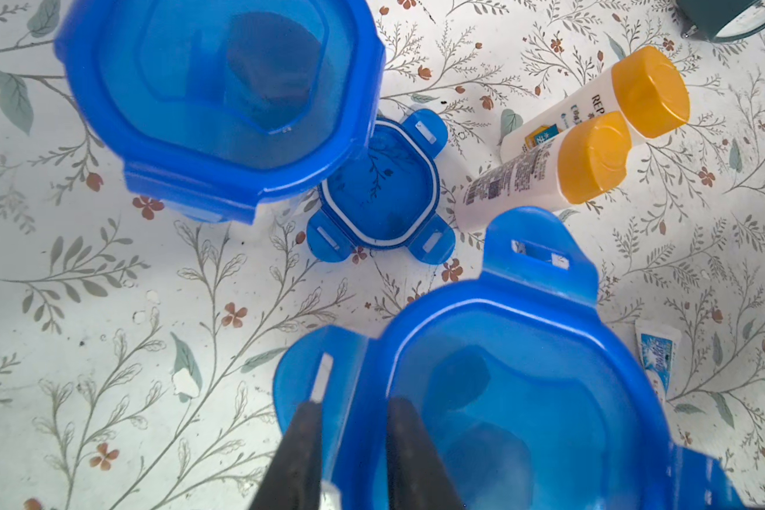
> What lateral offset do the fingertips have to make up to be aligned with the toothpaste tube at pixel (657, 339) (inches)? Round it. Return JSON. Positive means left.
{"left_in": -8}
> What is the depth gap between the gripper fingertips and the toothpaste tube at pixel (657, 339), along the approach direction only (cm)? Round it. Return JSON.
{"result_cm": 15}
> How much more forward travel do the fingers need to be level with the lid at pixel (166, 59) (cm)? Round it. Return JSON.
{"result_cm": 6}
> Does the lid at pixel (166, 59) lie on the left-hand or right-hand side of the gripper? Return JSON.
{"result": "left"}
